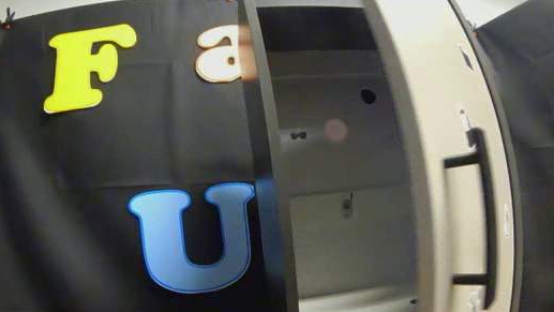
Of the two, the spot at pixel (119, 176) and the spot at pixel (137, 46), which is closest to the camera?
The spot at pixel (119, 176)
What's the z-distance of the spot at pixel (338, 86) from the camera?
74.2 centimeters
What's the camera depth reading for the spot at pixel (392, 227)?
68.3 centimeters
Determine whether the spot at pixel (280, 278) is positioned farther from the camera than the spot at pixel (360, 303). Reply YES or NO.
NO
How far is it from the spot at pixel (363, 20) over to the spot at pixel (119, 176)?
68.1 centimeters
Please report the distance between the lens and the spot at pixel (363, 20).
58.1 centimeters
